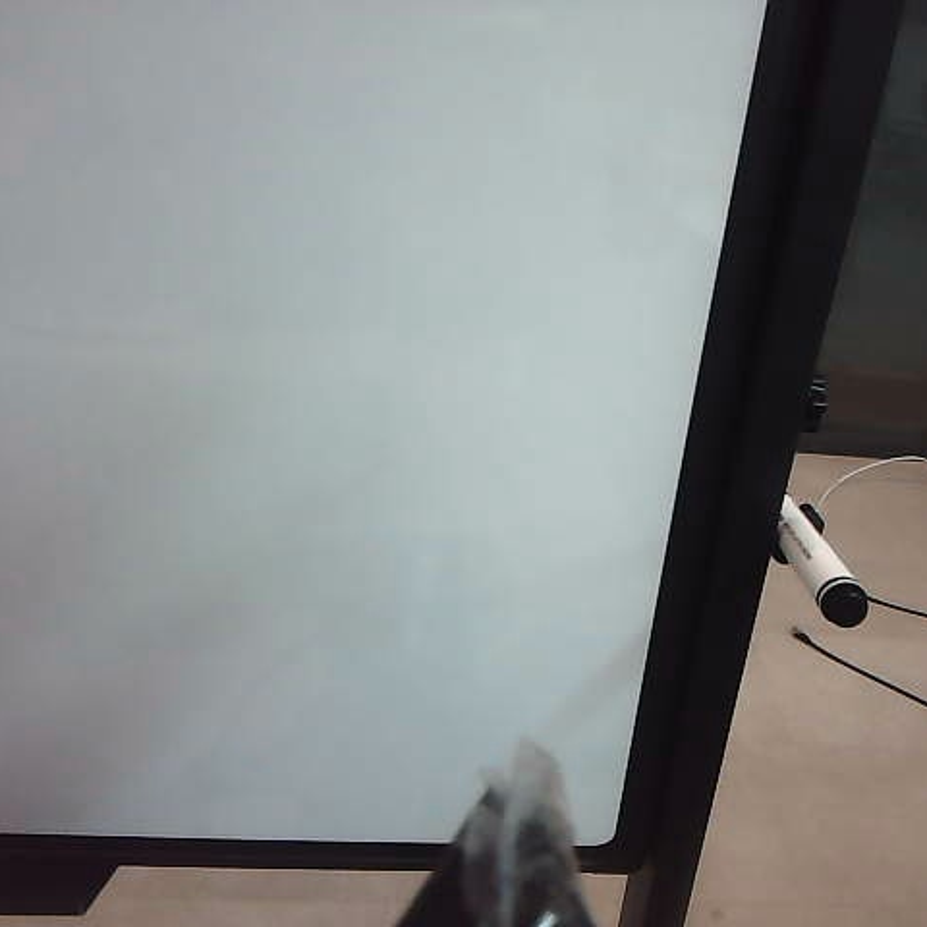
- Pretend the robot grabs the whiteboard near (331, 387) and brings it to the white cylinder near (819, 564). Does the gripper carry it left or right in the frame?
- Right
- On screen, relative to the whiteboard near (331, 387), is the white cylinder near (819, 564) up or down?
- Down
